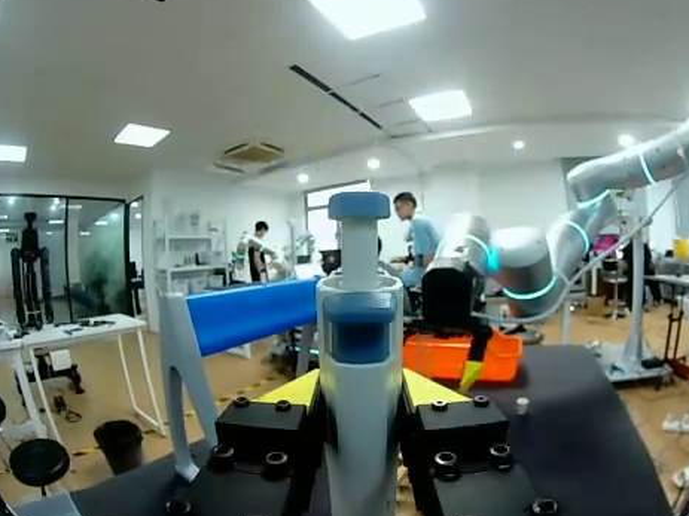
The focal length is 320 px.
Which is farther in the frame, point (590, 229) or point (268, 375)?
point (268, 375)

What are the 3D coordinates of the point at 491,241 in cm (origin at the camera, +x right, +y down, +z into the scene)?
(26.4, -2.9, 52.5)

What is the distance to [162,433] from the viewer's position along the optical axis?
1.513 m

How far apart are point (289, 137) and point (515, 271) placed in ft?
12.817

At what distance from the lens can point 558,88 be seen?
2.381m

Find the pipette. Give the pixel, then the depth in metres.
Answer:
[357, 434], 0.086 metres

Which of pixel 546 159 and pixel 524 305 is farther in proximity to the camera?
pixel 546 159

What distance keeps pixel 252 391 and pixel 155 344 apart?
2.155 metres

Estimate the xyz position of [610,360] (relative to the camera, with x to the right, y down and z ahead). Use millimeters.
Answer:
(2054, 814, 1707)

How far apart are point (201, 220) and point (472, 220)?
5077 mm

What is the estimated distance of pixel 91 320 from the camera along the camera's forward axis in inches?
56.49

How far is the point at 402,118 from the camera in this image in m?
3.491

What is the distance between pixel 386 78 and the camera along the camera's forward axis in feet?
8.363

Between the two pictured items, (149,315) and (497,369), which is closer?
(497,369)

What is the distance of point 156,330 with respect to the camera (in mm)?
4258

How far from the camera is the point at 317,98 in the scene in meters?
2.904

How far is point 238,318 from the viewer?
0.364 metres

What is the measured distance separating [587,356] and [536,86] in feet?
9.925
